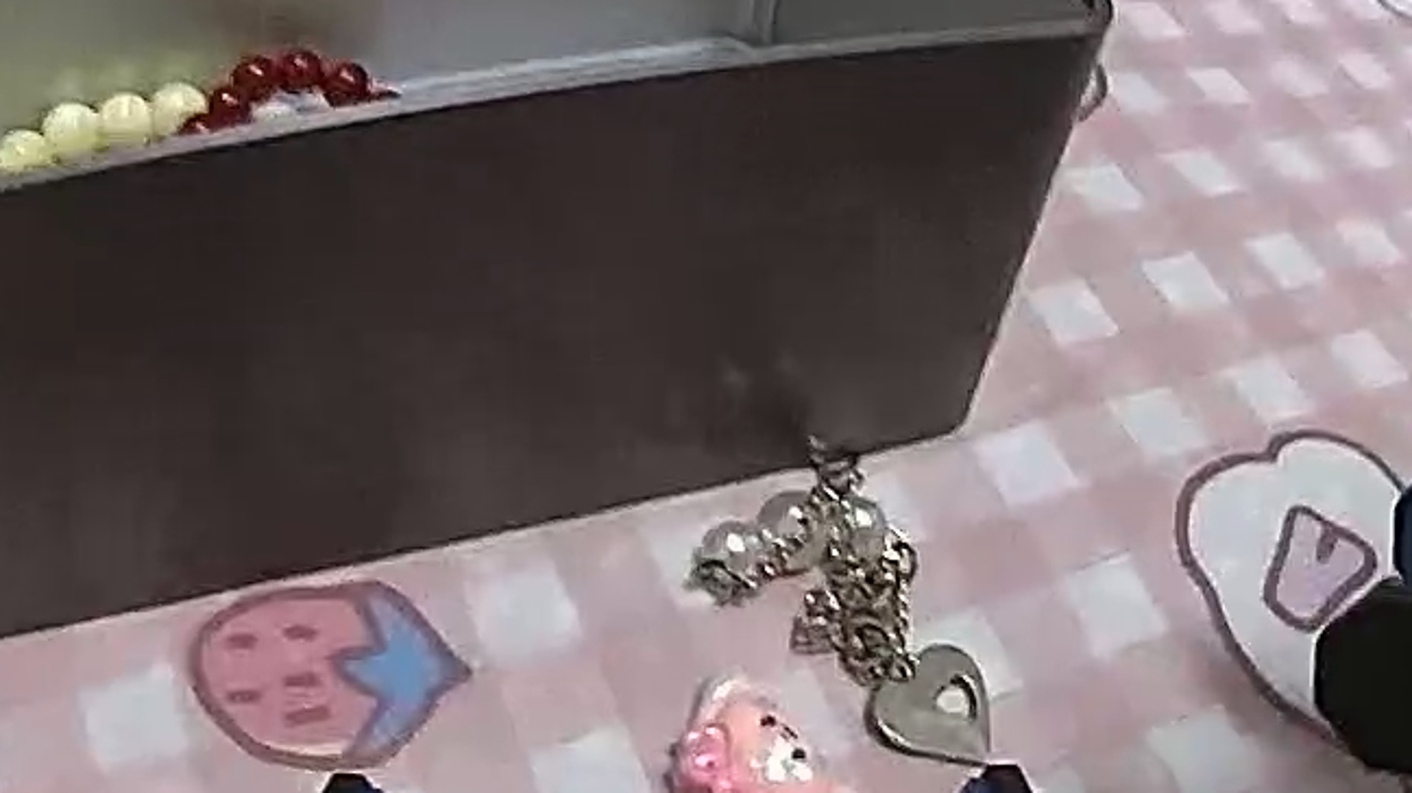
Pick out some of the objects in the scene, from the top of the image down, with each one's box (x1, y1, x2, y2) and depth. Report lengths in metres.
1. red bead bracelet: [181, 46, 397, 135]; 0.195 m
2. silver chain bracelet: [693, 457, 920, 688]; 0.162 m

